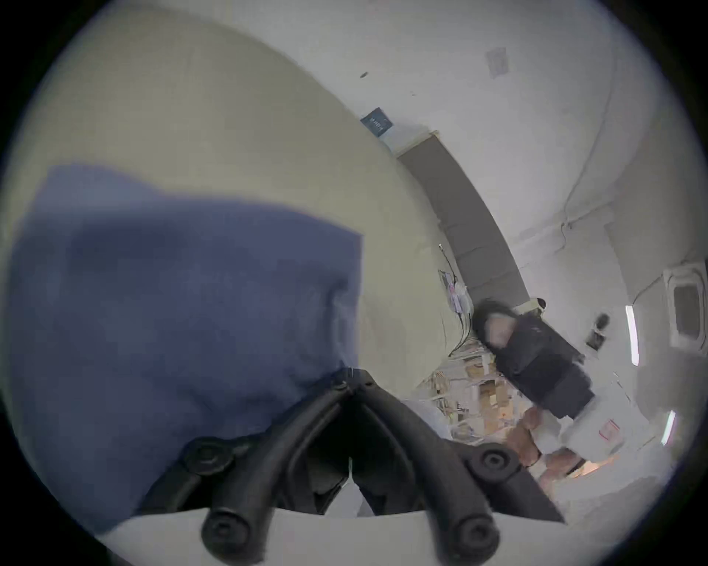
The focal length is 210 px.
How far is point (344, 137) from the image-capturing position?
445 millimetres

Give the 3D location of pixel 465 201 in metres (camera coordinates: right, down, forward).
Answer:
(0.575, -0.429, 0.940)

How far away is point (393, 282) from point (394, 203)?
0.282 meters

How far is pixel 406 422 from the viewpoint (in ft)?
0.210

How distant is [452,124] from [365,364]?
1.587 metres

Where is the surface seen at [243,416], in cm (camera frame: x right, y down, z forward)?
(-6.3, 7.6, 9.3)

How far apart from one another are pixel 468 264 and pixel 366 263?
0.819 metres

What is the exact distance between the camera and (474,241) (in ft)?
2.953

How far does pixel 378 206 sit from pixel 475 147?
1567mm

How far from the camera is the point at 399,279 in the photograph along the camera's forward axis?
1.188 feet

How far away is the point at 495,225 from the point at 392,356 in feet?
3.141

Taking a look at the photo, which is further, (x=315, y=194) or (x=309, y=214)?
(x=315, y=194)

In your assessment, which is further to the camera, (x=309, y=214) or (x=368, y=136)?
(x=368, y=136)

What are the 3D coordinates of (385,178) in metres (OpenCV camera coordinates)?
(0.091, -0.312, 0.567)

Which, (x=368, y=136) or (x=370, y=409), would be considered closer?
(x=370, y=409)

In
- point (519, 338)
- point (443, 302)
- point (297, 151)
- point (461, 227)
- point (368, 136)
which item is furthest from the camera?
point (461, 227)

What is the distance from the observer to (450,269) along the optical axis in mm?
830

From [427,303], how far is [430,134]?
49.33 inches

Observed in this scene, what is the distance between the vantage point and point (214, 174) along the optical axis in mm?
130

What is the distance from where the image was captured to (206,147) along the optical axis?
0.126 m

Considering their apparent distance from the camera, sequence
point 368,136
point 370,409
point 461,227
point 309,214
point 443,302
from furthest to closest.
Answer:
point 461,227 → point 368,136 → point 443,302 → point 309,214 → point 370,409

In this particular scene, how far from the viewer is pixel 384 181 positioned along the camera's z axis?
545 millimetres

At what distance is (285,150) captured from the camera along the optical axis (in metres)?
0.220
